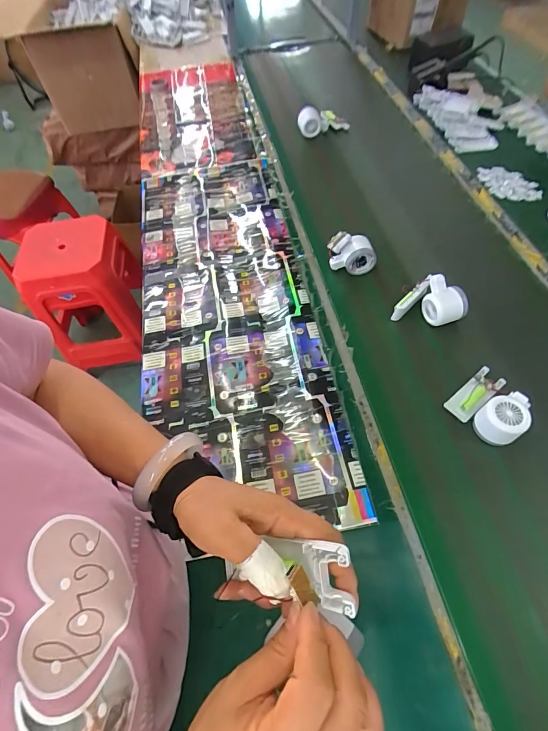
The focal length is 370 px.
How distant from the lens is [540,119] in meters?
0.984

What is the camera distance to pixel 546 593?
0.467 m

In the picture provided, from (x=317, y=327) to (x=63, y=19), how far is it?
8.322 ft

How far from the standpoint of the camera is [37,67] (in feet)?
5.203

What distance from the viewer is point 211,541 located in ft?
0.763

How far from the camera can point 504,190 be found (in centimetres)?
84.3

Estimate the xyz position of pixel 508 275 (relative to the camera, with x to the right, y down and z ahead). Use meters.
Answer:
(0.476, -0.182, 0.743)

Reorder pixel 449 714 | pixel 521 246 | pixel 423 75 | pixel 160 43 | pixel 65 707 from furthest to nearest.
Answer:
pixel 160 43 → pixel 423 75 → pixel 521 246 → pixel 449 714 → pixel 65 707

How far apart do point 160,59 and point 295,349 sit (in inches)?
65.36

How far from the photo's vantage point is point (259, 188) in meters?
0.907

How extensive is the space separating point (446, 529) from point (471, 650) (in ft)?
0.470

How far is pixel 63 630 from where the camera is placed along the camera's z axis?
7.22 inches

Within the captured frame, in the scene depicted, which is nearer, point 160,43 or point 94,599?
point 94,599

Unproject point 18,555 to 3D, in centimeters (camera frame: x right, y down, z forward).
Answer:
(-12.4, 9.2, 17.8)

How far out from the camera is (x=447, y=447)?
58.6 cm

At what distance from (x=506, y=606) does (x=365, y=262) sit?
1.917 ft

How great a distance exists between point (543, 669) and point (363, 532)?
9.97 inches

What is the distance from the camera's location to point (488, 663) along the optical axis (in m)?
0.459

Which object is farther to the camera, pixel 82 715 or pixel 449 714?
pixel 449 714

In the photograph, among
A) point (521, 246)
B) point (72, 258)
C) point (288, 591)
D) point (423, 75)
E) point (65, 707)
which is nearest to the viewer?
point (65, 707)

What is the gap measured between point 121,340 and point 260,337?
3.079 ft

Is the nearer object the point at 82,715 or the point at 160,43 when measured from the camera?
the point at 82,715

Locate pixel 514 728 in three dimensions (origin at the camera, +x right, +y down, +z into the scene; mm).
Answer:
(274, 414, 418)
